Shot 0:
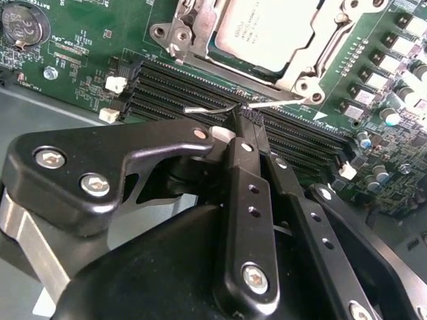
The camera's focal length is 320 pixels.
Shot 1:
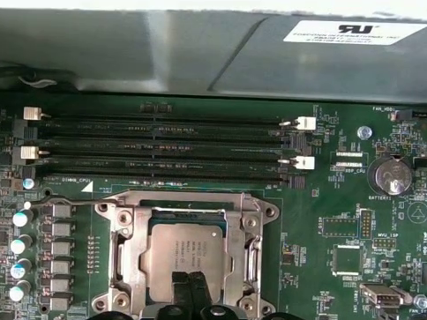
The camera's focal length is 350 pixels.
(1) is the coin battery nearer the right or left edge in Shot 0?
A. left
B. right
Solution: A.
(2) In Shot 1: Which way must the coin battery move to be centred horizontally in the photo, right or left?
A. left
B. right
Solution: A.
